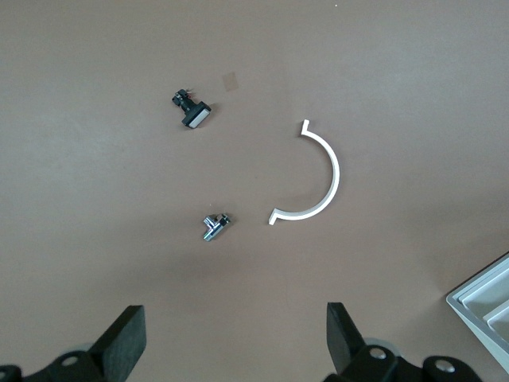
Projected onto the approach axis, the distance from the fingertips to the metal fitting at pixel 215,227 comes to 0.40m.
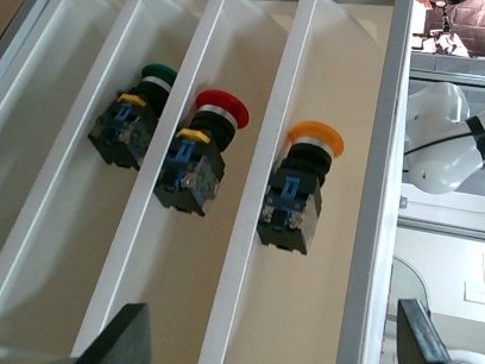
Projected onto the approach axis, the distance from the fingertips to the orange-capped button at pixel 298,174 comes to 0.10m.
